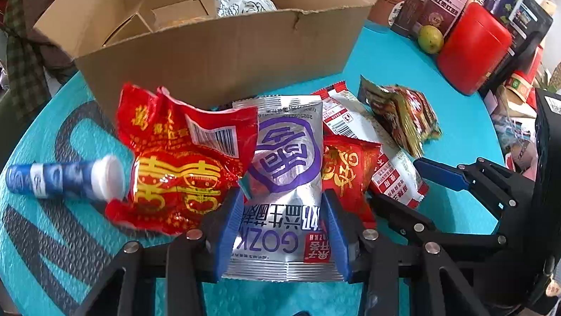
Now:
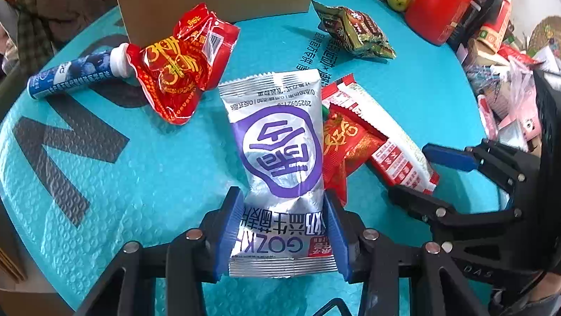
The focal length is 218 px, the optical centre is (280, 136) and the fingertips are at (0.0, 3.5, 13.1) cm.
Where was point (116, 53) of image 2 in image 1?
[97, 171]
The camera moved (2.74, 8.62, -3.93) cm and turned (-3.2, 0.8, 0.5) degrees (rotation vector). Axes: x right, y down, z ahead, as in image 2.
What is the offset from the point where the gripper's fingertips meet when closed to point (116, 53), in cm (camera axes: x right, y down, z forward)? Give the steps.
Match in image 1: (97, 171)
Lens distortion: too large to triangulate
Depth by eye ≈ 14.1 cm
Right of the camera ≈ -14.4 cm
Down from the camera ≈ -7.3 cm
Offset = (right, down, depth) − fingertips = (-14.4, -7.3, 14.1) − (0.0, 3.5, 13.1) = (-14.4, -10.8, 1.0) cm
Would the fingertips close on that exact spot? no
